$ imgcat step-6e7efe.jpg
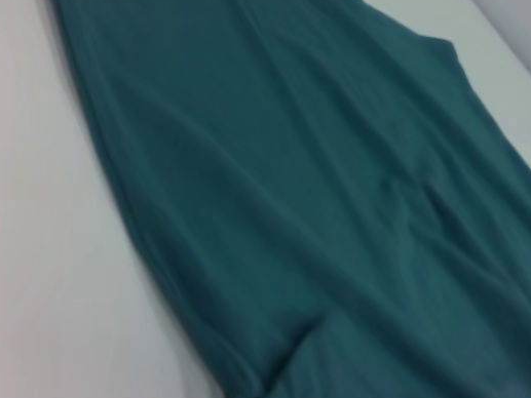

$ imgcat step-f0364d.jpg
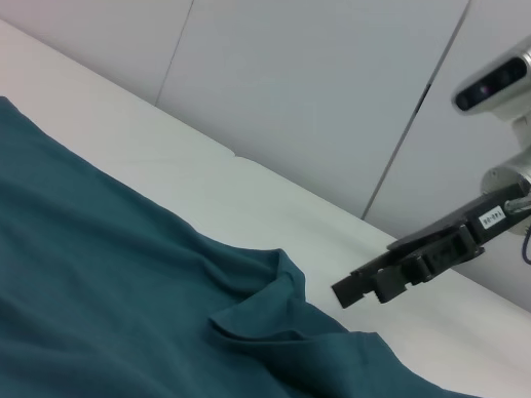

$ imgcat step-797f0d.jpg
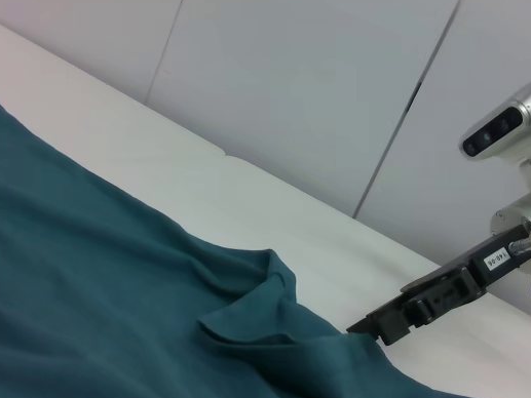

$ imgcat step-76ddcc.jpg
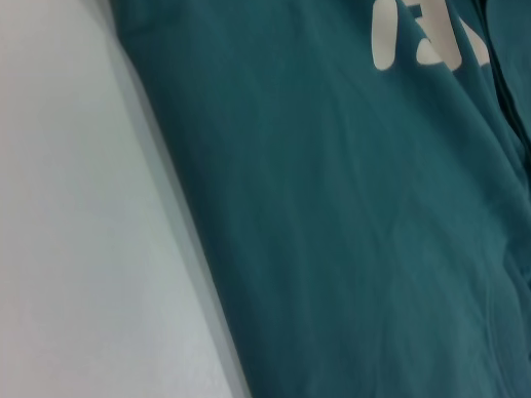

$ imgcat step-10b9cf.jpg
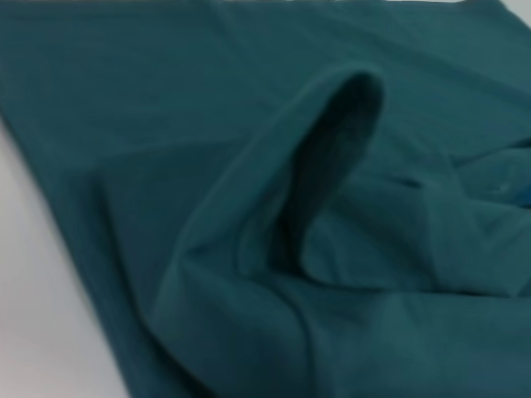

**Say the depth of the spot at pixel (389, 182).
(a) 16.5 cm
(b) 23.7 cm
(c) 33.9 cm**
c

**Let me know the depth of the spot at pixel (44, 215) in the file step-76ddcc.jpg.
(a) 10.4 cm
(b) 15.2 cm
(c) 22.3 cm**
b

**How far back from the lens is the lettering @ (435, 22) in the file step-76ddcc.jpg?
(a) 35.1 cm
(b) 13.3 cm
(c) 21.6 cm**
a

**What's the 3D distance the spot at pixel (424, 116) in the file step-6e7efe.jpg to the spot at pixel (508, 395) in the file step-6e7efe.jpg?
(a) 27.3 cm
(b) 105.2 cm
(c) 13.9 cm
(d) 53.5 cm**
a

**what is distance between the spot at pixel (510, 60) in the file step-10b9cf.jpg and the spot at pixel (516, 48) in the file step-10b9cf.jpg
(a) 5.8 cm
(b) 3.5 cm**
b

